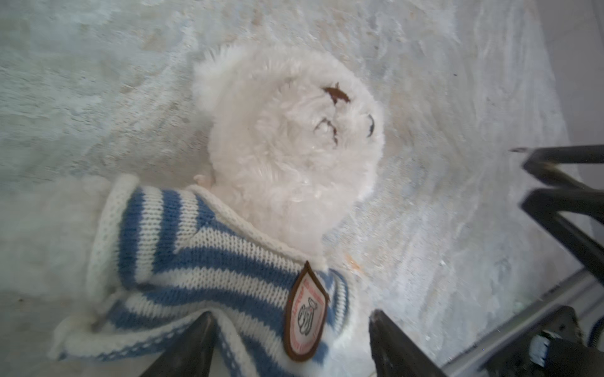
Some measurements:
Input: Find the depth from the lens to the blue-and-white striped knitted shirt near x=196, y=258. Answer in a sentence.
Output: Looking through the camera, the blue-and-white striped knitted shirt near x=196, y=258 is about 0.099 m away.
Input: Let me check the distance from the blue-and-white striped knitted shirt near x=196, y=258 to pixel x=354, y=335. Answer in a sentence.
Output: The distance from the blue-and-white striped knitted shirt near x=196, y=258 to pixel x=354, y=335 is 0.182 m.
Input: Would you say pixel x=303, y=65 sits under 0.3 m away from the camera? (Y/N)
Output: Y
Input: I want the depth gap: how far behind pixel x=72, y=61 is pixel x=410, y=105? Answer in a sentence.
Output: Pixel x=410, y=105 is more remote from the camera than pixel x=72, y=61 by 0.110 m.
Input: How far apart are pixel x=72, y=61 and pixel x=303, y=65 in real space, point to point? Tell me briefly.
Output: Going straight from pixel x=72, y=61 to pixel x=303, y=65 covers 0.172 m.
